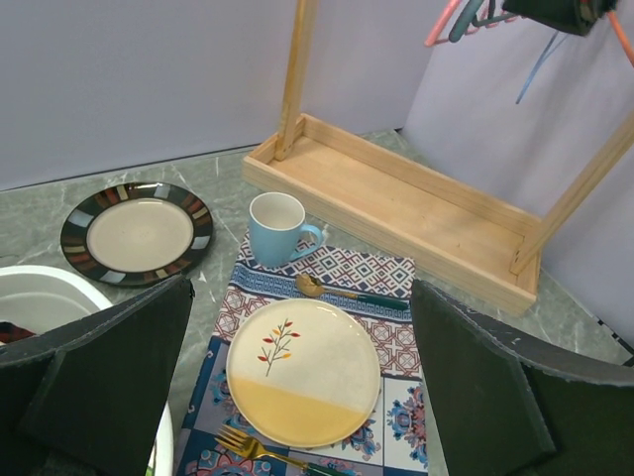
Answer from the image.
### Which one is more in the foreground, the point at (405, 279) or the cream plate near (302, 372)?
The cream plate near (302, 372), by the look of it.

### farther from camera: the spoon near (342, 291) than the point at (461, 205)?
no

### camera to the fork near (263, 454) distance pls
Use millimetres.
It's about 448 millimetres away.

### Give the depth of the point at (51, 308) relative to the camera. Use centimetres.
Approximately 40.6 centimetres.

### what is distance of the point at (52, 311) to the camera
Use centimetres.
40.8 centimetres or so.

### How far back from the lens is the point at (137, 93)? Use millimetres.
Close to 663 millimetres.

